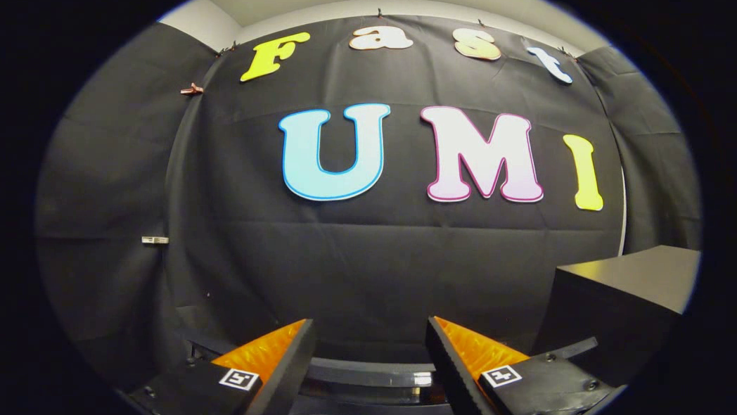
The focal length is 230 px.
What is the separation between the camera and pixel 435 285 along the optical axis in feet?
1.82

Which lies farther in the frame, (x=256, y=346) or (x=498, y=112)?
(x=498, y=112)

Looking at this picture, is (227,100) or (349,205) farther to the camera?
(227,100)

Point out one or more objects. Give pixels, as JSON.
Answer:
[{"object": "washing machine", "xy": [366, 376]}, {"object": "black box", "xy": [626, 299]}]

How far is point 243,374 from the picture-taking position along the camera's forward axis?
58 millimetres

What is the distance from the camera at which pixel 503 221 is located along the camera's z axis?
1.809 feet

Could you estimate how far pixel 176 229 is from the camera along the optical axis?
645 millimetres

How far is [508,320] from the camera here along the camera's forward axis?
51.1 cm

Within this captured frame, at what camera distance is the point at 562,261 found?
1.663 ft

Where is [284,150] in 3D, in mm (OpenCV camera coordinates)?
(-250, -202, 642)

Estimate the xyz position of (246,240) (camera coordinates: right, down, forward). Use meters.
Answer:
(-0.374, 0.108, 0.628)

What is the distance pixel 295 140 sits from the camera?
0.64 meters

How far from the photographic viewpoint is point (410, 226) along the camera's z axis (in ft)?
1.91

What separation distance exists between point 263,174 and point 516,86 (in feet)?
3.05

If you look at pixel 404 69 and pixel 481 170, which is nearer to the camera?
pixel 481 170

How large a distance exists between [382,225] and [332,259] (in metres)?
0.17

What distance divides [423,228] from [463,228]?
11.0 centimetres

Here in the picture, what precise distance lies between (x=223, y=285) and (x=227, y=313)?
125 millimetres
